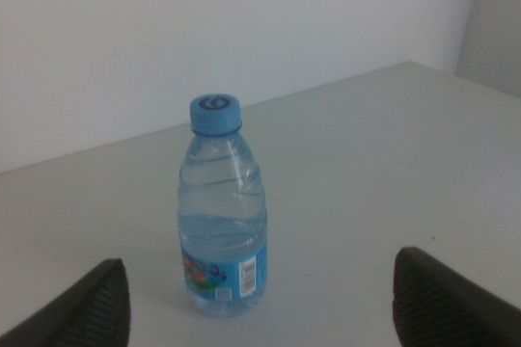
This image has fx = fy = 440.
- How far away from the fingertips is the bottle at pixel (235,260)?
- approx. 0.19 m
